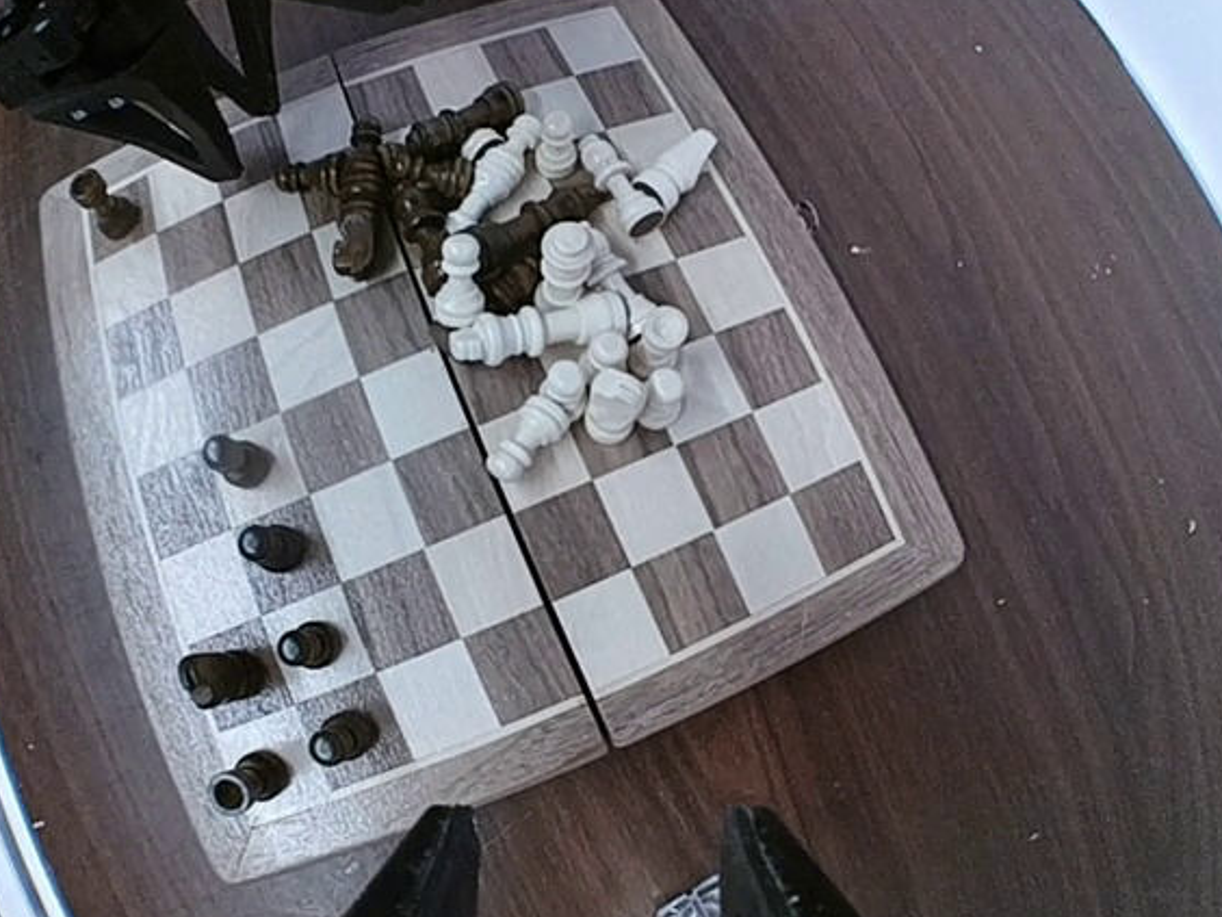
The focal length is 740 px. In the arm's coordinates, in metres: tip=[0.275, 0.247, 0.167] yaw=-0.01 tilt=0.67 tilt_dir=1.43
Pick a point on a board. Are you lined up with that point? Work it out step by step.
Board: at (555, 614)
Going straight down, the gripper lands at: (558, 731)
Gap right in the image ≈ 0.001 m
Gap up in the image ≈ 0.037 m
Image right, in the arm's axes = (cos(yaw), sin(yaw)) = (cos(-0.01), sin(-0.01)) = (1.000, -0.010)
Image up, in the arm's axes = (-sin(yaw), cos(yaw)) = (0.010, 1.000)
Move = gap right · image right + gap up · image up = 0.001 · (1.000, -0.010) + 0.037 · (0.010, 1.000) = (0.001, 0.037) m
Target = tip + move = (0.275, 0.247) + (0.001, 0.037) = (0.276, 0.284) m
Distance to move = √(0.001² + 0.037²) = 0.037 m
Lined up (within 0.02 m)? 0.037 ≥ 0.02, so no
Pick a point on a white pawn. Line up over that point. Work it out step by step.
White pawn: at (458, 304)
Going straight down, the gripper lands at: (558, 731)
Gap right in the image ≈ -0.030 m
Gap up in the image ≈ 0.128 m
Image right, in the arm's axes = (cos(yaw), sin(yaw)) = (cos(-0.01), sin(-0.01)) = (1.000, -0.010)
Image up, in the arm's axes = (-sin(yaw), cos(yaw)) = (0.010, 1.000)
Move = gap right · image right + gap up · image up = -0.030 · (1.000, -0.010) + 0.128 · (0.010, 1.000) = (-0.029, 0.128) m
Target = tip + move = (0.275, 0.247) + (-0.029, 0.128) = (0.246, 0.375) m
Distance to move = √((-0.029)² + 0.128²) = 0.131 m
Lined up to begin with (within 0.02 m)? 0.131 ≥ 0.02, so no
